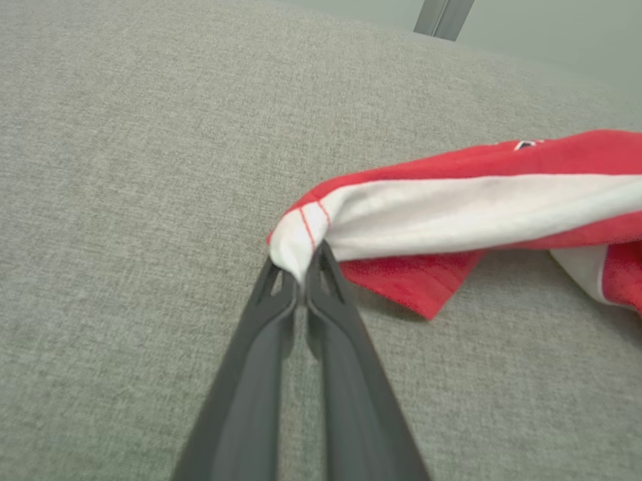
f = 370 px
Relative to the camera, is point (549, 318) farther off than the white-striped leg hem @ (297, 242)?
yes

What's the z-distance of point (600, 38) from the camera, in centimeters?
58.9 centimeters

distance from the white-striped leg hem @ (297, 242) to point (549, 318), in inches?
4.2 inches

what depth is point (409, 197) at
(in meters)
0.111 meters

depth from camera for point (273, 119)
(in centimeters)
18.4 centimeters

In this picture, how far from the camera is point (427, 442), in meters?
0.110 meters

